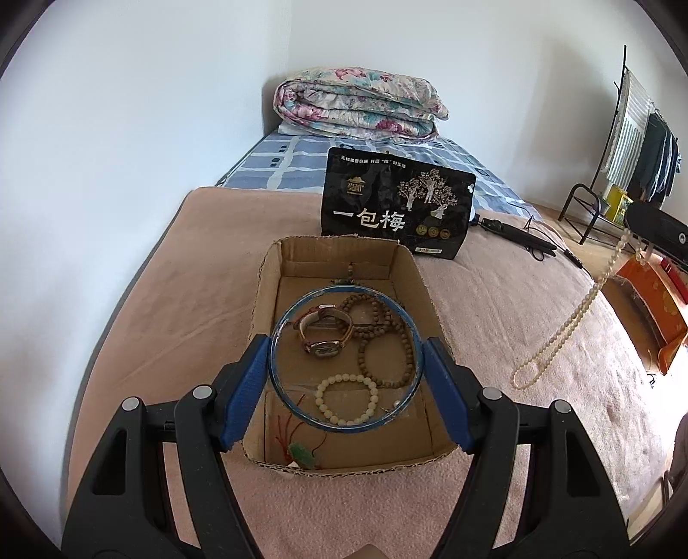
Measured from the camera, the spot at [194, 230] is 41.0 cm away.
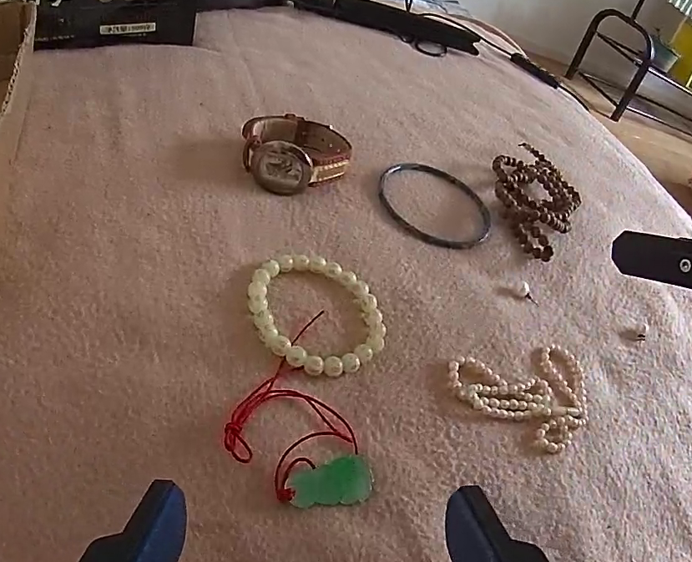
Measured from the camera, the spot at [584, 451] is 20.6 cm away.
